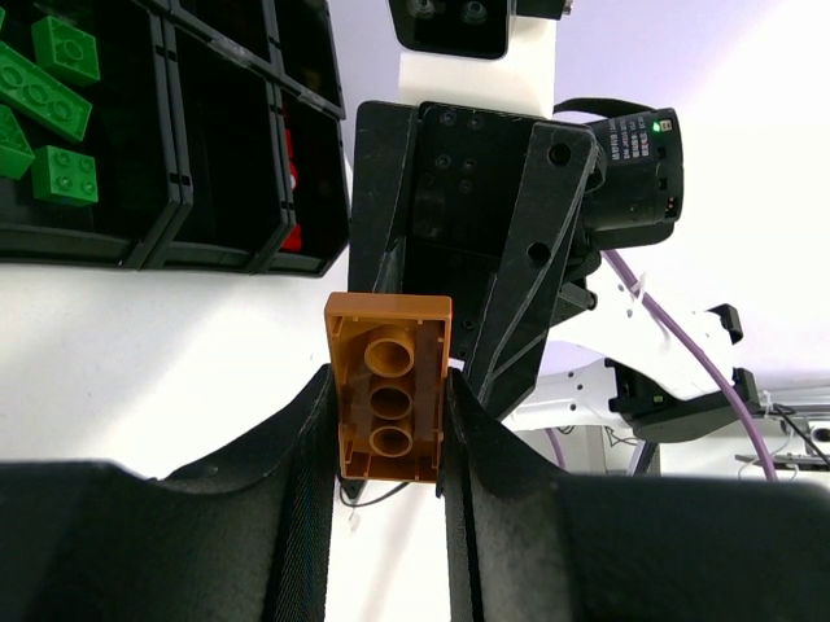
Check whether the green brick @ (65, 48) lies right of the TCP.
No.
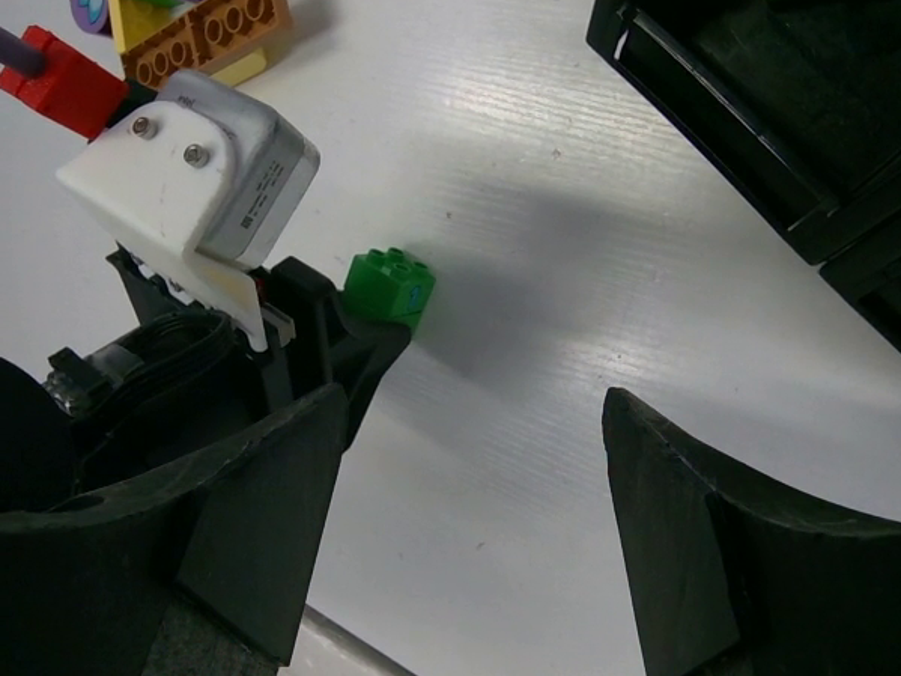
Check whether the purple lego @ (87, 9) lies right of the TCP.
No.
